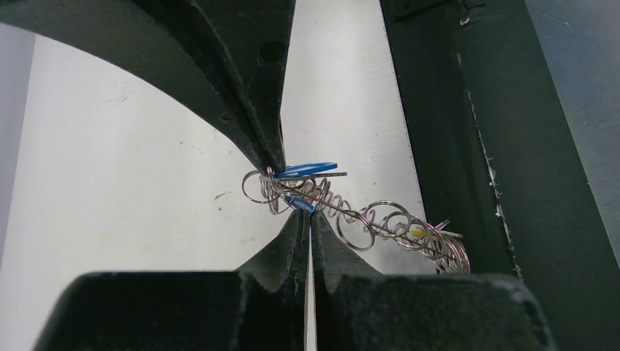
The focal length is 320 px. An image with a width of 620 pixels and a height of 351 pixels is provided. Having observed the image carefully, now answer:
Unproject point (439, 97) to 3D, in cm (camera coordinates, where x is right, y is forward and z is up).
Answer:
(12.4, 31.3, 8.0)

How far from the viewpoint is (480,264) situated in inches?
10.60

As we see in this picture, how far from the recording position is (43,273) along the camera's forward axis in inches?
19.35

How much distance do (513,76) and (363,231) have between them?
0.20 meters

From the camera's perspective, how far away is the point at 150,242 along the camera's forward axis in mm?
419

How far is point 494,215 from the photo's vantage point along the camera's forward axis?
0.898 ft

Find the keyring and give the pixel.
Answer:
(395, 229)

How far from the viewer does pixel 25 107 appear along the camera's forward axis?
2.031 feet

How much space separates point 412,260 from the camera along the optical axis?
291mm

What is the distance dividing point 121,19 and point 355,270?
2.97 inches

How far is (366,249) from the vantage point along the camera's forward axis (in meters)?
0.31

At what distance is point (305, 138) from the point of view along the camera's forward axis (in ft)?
1.19

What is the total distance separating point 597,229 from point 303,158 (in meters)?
0.27

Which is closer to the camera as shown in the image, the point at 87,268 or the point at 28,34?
the point at 87,268

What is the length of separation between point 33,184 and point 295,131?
0.51 m

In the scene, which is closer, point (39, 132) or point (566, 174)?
point (566, 174)

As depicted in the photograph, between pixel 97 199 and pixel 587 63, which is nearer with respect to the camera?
pixel 587 63

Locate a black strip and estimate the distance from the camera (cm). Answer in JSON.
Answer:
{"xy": [453, 131], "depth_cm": 30.1}

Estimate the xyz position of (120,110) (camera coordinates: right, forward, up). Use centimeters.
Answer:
(-31.0, 50.2, 10.8)
